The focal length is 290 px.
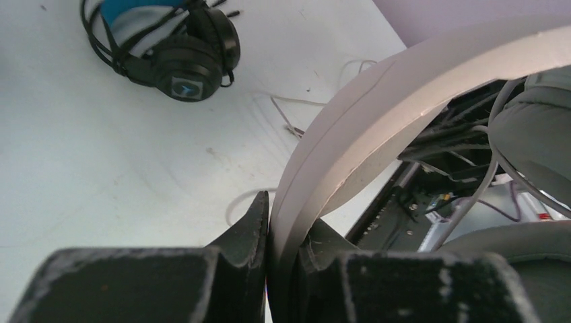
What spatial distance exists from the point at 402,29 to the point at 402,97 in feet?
2.77

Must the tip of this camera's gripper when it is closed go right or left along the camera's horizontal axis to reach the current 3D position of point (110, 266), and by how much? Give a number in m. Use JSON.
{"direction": "left", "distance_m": 0.018}

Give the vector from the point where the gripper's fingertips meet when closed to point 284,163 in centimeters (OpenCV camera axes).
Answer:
(-0.3, -1.5, 36.2)

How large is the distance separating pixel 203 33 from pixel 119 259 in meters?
0.43

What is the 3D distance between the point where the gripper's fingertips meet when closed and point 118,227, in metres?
0.32

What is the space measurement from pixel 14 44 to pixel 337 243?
50.6 centimetres

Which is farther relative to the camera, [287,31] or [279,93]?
[287,31]

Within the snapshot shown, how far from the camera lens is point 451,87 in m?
0.07

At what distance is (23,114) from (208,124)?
9.08 inches

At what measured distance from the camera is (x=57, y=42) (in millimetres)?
399

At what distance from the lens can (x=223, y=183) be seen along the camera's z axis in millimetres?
455

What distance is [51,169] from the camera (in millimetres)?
360

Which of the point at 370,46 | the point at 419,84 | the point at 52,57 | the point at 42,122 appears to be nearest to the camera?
the point at 419,84

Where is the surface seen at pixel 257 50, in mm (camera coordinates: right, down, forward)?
(-57, -212, 547)

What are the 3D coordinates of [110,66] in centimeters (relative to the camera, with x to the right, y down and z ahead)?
(-25.3, -13.7, 40.9)

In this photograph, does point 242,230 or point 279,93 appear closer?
point 242,230

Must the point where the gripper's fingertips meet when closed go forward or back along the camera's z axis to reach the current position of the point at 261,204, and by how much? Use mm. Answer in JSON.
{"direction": "back", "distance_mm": 30}

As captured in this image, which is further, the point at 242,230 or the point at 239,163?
the point at 239,163

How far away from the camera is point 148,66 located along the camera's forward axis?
1.279 ft

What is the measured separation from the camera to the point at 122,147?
403mm

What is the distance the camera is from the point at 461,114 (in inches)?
8.46

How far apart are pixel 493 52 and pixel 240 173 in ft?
1.40

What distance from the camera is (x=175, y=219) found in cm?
41.0

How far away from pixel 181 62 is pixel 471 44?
372 mm

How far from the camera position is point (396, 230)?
0.58 m

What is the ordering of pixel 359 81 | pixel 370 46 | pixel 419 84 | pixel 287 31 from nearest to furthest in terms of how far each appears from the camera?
pixel 419 84
pixel 359 81
pixel 287 31
pixel 370 46

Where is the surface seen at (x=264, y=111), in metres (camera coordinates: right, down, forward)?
(-0.042, -0.091, 0.521)
